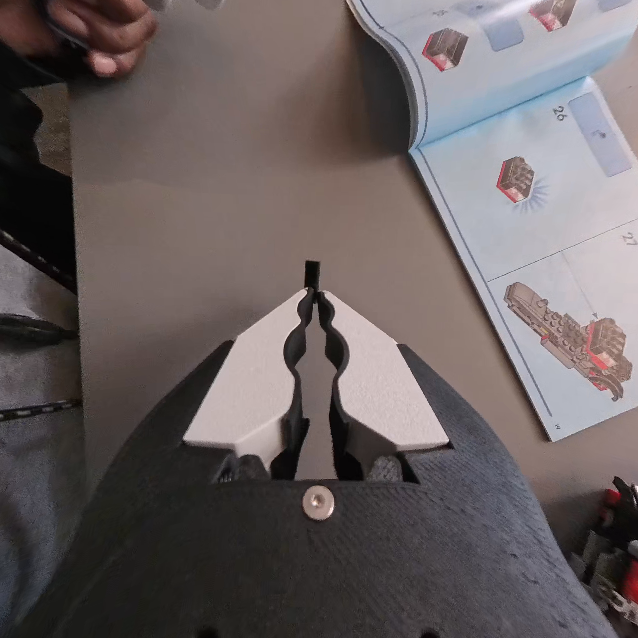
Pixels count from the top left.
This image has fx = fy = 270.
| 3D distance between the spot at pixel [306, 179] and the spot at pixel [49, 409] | 0.218 m. |
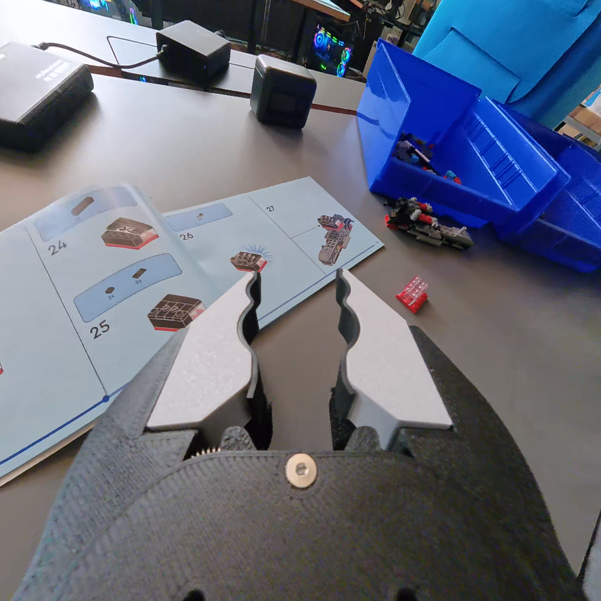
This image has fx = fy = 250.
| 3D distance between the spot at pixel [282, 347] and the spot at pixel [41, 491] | 0.131 m. |
